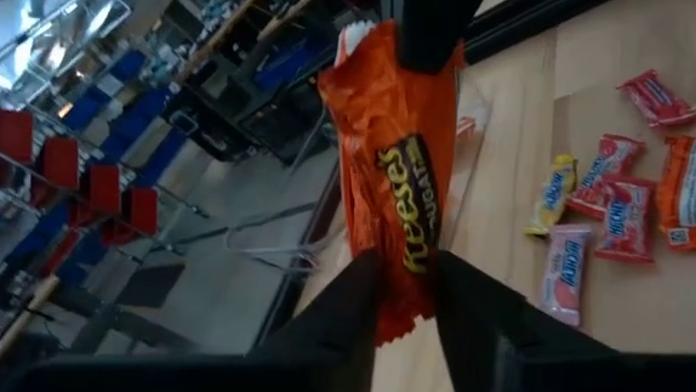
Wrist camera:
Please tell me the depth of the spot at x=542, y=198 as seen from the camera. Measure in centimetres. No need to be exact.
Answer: 26 cm
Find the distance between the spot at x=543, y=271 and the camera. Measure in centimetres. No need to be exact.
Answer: 24 cm
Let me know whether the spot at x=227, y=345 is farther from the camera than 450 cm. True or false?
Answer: false
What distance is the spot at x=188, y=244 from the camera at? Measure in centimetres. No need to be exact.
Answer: 366 cm
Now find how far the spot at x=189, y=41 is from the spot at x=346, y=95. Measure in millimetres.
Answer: 4088 mm
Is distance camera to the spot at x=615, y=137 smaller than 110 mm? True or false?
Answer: false
